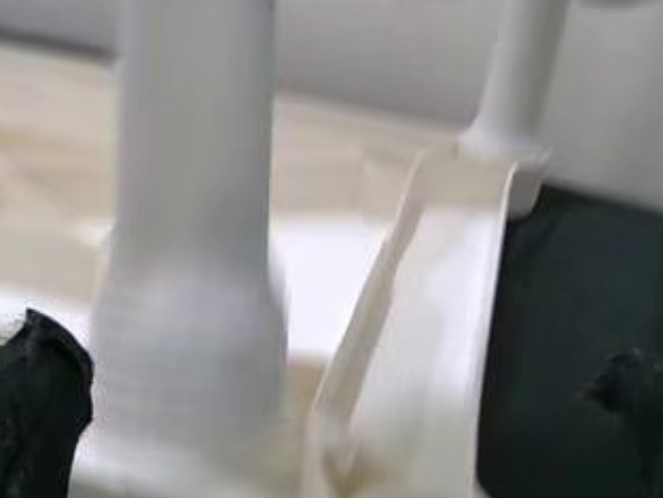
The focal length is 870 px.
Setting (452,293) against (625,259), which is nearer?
(452,293)

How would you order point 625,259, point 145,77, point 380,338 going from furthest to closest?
point 625,259 > point 380,338 > point 145,77

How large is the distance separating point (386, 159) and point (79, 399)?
0.432 meters

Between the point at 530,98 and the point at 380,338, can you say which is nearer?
the point at 380,338

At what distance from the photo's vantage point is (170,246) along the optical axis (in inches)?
8.28

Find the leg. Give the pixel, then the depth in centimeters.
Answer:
[189,225], 20.8 centimeters

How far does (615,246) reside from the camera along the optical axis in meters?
0.509

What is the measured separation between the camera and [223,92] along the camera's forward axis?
195mm

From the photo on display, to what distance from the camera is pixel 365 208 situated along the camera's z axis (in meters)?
0.504

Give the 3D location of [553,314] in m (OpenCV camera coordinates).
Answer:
(0.111, 0.033, 0.430)

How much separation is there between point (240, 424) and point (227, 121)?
0.086 metres

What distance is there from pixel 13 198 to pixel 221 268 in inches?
9.93

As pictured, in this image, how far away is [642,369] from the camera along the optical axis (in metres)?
0.101

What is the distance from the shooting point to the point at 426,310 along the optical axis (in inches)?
15.35

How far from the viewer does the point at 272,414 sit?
0.243m

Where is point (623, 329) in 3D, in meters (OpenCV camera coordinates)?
(0.144, 0.040, 0.424)

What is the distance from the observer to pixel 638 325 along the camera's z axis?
0.431m

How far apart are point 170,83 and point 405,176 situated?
13.06 inches
